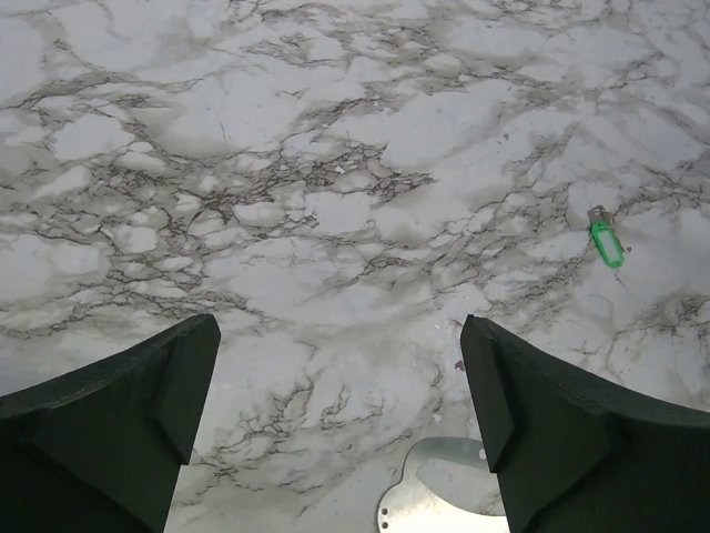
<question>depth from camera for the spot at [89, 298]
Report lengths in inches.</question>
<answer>12.0 inches</answer>
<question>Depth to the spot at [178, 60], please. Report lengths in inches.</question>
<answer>15.2 inches</answer>
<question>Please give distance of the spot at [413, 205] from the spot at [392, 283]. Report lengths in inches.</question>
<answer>3.1 inches</answer>
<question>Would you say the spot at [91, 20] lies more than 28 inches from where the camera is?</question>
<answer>no</answer>
